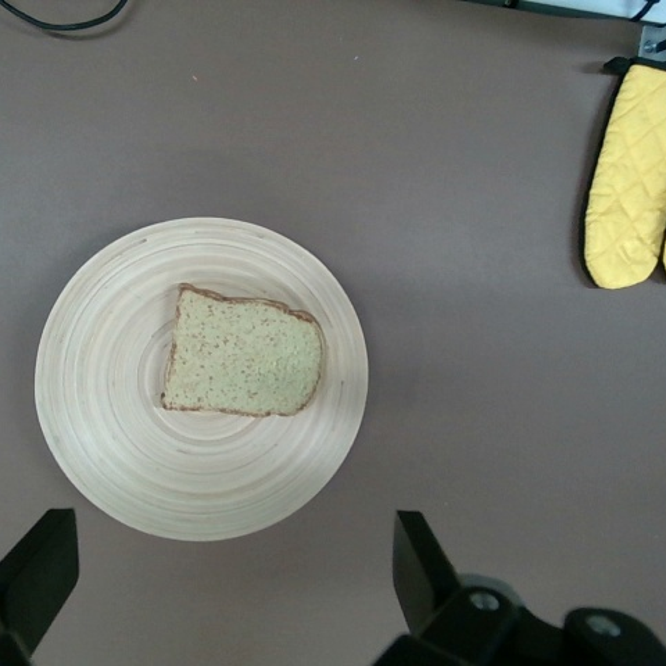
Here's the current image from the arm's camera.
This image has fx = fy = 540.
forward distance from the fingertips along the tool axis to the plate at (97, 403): 330 mm
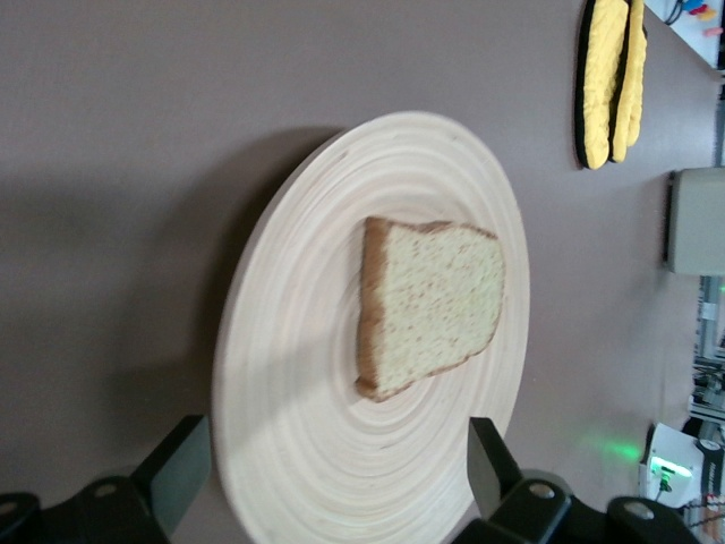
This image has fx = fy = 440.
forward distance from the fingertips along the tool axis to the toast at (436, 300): 148 mm
